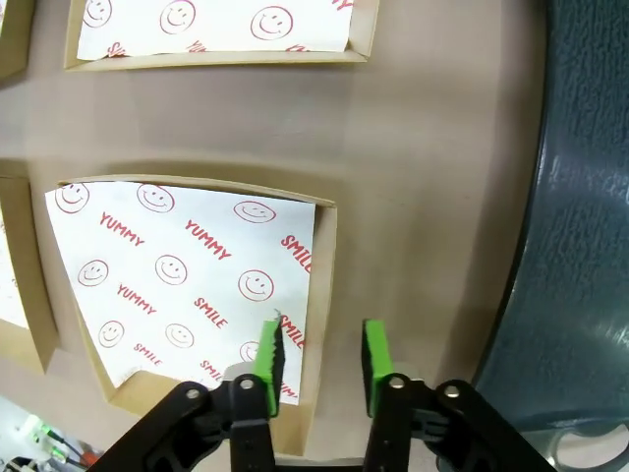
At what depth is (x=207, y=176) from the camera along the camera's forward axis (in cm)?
15.9

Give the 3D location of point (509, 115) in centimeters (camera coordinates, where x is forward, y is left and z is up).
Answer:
(13.3, -8.5, 5.6)

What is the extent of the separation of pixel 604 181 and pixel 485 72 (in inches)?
3.12

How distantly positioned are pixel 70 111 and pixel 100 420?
0.810 ft

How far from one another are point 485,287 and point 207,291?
0.460ft

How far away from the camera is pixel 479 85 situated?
13.1 cm

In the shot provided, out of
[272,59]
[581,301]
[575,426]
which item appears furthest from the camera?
[575,426]

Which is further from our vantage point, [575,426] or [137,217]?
[575,426]

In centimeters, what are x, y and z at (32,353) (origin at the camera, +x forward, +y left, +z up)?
(20.2, 21.5, -8.3)

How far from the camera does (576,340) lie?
160mm

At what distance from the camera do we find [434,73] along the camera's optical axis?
0.433 feet

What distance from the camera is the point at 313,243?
0.538 feet

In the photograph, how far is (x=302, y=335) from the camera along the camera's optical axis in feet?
0.60

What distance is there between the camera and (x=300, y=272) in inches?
6.69

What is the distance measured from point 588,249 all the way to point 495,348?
0.07m

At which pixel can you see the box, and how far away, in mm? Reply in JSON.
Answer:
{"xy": [186, 285], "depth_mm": 177}

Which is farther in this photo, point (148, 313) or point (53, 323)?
point (53, 323)

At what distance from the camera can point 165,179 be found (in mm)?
144
